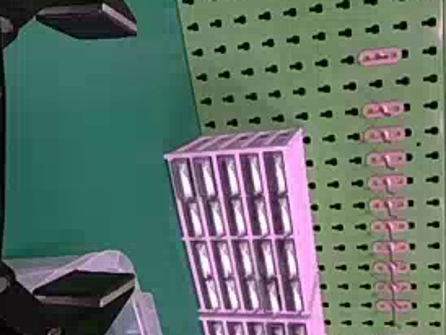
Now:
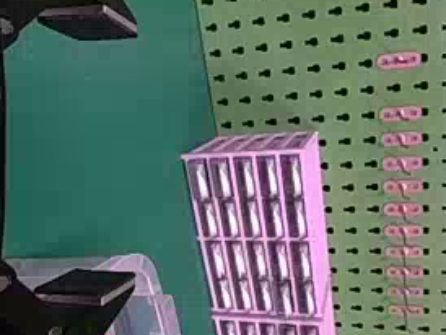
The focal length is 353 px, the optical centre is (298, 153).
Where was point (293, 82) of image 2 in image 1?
[276, 80]
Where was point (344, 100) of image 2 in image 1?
[327, 97]
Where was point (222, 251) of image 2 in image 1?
[207, 250]
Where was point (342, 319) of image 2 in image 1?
[331, 317]
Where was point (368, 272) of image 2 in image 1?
[355, 268]
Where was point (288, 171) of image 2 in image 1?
[272, 168]
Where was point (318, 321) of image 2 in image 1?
[305, 318]
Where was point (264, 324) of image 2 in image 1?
[251, 323]
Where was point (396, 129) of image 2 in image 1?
[379, 125]
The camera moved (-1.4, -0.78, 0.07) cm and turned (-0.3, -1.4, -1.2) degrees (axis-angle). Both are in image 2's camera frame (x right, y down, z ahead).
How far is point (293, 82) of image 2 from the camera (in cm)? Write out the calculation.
Same point in image 1: (276, 80)
Lens distortion: small
Corrected for the turn = (276, 80) rotated by (0.3, 1.4, 1.2) degrees = (286, 78)
Disparity in x = 286 - 293 = -7 px, too small to triangulate
Depth: about 70.0 cm
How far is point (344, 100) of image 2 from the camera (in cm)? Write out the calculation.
Same point in image 1: (327, 97)
Lens distortion: small
Corrected for the turn = (327, 97) rotated by (0.3, 1.4, 1.2) degrees = (337, 96)
Disparity in x = 337 - 344 = -7 px, too small to triangulate
Depth: about 69.0 cm
